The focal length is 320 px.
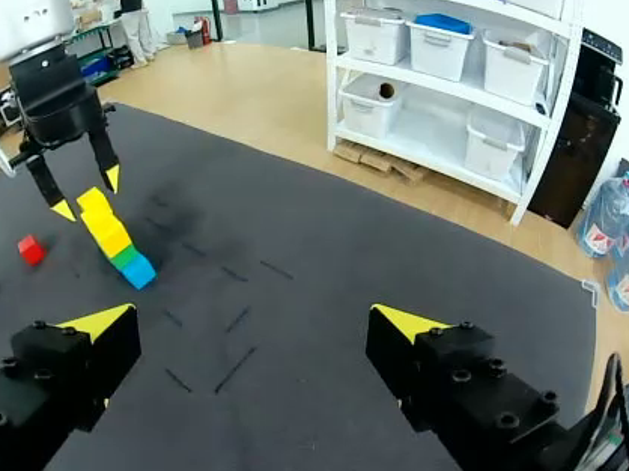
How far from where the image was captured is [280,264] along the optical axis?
0.364 metres

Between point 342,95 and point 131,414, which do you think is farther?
point 342,95

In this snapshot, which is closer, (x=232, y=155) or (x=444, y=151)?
(x=232, y=155)

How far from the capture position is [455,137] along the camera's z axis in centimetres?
155.8

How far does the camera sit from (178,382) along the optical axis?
0.260 meters

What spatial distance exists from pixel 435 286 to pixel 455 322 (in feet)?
0.163

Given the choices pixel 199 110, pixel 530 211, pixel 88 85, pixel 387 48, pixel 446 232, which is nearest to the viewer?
pixel 88 85

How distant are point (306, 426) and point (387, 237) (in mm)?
241

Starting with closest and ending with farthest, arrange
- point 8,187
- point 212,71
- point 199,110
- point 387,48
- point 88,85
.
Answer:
1. point 88,85
2. point 8,187
3. point 387,48
4. point 199,110
5. point 212,71

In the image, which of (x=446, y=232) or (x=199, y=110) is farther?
(x=199, y=110)

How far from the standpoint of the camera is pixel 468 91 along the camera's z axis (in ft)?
3.682

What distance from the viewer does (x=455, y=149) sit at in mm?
1489

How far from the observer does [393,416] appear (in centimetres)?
24.8

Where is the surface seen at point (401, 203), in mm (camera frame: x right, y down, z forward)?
(121, -41, 430)

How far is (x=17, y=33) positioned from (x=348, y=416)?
0.442 metres

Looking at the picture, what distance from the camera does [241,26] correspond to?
11.325 feet

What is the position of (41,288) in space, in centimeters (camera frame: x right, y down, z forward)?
(-36.0, 8.6, 30.9)

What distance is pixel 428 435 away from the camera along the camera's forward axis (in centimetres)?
23.2

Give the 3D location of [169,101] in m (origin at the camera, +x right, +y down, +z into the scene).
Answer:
(-1.249, -1.164, 2.391)

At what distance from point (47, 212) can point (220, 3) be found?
4323 mm

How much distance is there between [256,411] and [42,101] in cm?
34.0

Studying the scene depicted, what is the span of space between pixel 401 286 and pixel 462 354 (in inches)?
10.95

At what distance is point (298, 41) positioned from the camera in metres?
3.209
